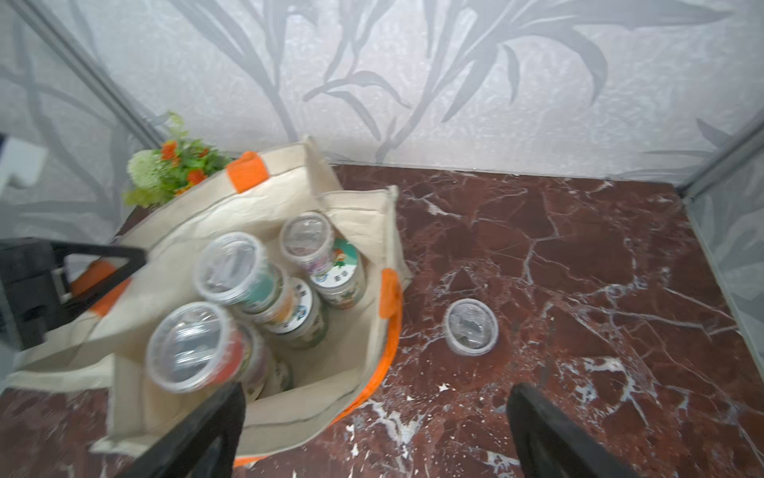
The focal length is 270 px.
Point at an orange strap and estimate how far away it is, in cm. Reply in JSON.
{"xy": [248, 171], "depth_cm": 28.7}
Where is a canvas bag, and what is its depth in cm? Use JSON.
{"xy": [274, 185], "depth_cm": 30.4}
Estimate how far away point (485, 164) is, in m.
0.580
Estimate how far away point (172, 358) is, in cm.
22.7
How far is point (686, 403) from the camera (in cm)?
34.6
